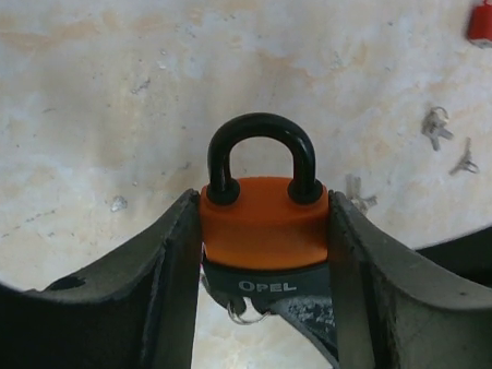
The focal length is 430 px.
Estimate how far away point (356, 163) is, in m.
0.340
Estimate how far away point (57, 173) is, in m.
0.209
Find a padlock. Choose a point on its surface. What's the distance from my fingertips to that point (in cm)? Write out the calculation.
Where the fingertips would meet: pixel (266, 202), depth ≈ 14.9 cm
Padlock: pixel (262, 223), depth ≈ 12.9 cm
Ahead = object depth - fingertip depth = 12.9 - 14.9 = -2.0 cm
Right of the fingertips ≈ -0.2 cm
Down from the fingertips ≈ 0.4 cm
Total distance = √(ahead² + right² + down²) = √((-2.0)² + (-0.2)² + 0.4²) = 2.0 cm
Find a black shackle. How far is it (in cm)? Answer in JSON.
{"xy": [306, 190], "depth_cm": 13.2}
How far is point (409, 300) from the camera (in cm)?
6.0
